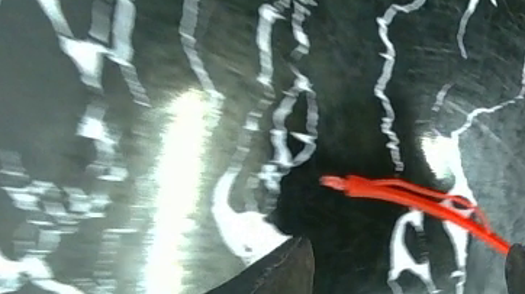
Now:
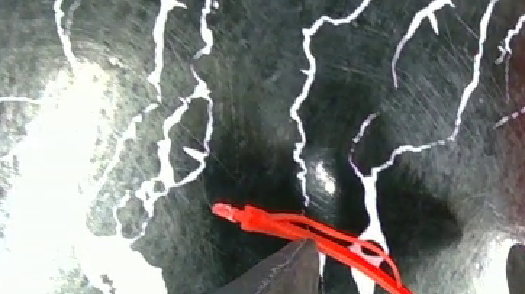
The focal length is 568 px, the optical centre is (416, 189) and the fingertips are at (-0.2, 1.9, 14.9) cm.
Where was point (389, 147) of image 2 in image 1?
[465, 111]
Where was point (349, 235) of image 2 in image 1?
[440, 192]
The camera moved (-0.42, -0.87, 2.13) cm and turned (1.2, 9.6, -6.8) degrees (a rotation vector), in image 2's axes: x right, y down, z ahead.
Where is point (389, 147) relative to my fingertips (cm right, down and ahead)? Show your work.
In image 1: (465, 111)
Lens distortion: small
Corrected for the turn = (465, 111) rotated by (-1.2, -9.6, 6.8) degrees = (378, 124)
Parallax in y = 124 - 147 = -23 px
Pixels from centre = 124 - 189 = -65 px
Depth = (focal length * move down - pixels from centre * move ahead) / parallax = (568 * (-0.87) - (-65) * 2.13) / (-23) = (-494.16 - (-138.45)) / (-23) = -355.71 / (-23) = 15.5 cm
Right of the camera = (x - centre x) * depth / focal length = (389 - 416) * 15.5 / 568 = -0.7 cm
Down from the camera = (y - centre y) * depth / focal length = (147 - 189) * 15.5 / 568 = -1.1 cm
From the fingertips = (right, down, depth) - fingertips = (-0.7, -1.1, 15.5) - (-0.2, 1.9, 14.9) = (-0.5, -3.0, 0.6) cm
Between the fingers? no
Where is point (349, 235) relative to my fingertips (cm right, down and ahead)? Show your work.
In image 1: (440, 192)
Lens distortion: small
Corrected for the turn = (440, 192) rotated by (-1.2, -9.6, 6.8) degrees = (343, 201)
Parallax in y = 201 - 235 = -34 px
Pixels from centre = 201 - 189 = 12 px
Depth = (focal length * move down - pixels from centre * move ahead) / parallax = (568 * (-0.87) - 12 * 2.13) / (-34) = (-494.16 - 25.56) / (-34) = -519.72 / (-34) = 15.3 cm
Right of the camera = (x - centre x) * depth / focal length = (349 - 416) * 15.3 / 568 = -1.8 cm
Down from the camera = (y - centre y) * depth / focal length = (235 - 189) * 15.3 / 568 = 1.2 cm
From the fingertips = (right, down, depth) - fingertips = (-1.8, 1.2, 15.3) - (-0.2, 1.9, 14.9) = (-1.6, -0.7, 0.4) cm
Between the fingers? maybe
